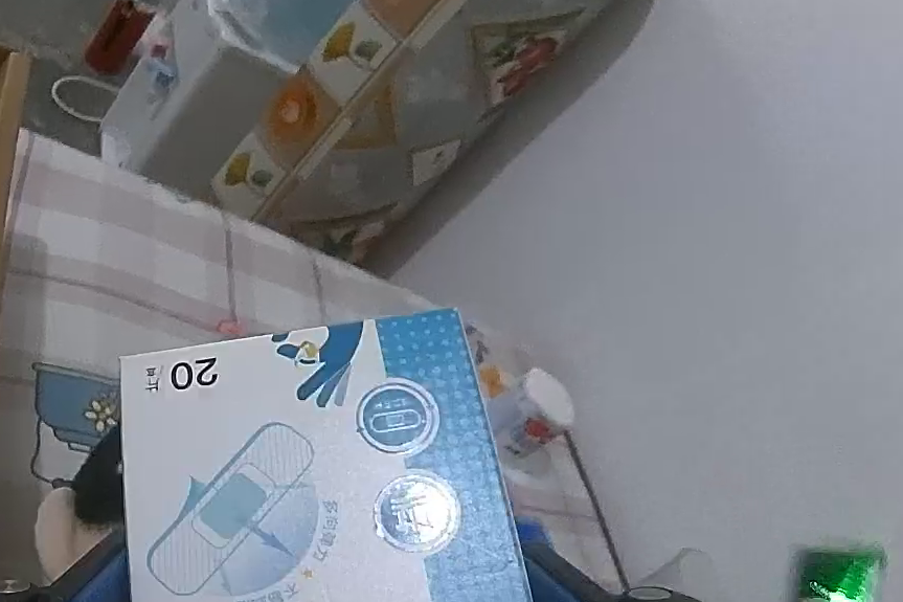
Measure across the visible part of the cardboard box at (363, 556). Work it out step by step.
True size ≈ 6.1 cm
Edges: (130, 581), (515, 540)
Size in pixels = √((515 - 130)² + (581 - 540)²) = 387 px
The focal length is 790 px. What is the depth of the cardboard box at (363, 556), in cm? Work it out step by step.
Distance from the camera = focal length · true size / size in pixels = 790 · 6.1 / 387 = 12.5 cm
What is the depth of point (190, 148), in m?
0.99
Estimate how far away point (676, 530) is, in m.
0.56
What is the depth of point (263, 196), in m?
0.83
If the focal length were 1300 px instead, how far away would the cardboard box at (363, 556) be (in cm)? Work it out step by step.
Distance from the camera = focal length · true size / size in pixels = 1300 · 6.1 / 387 = 20.5 cm
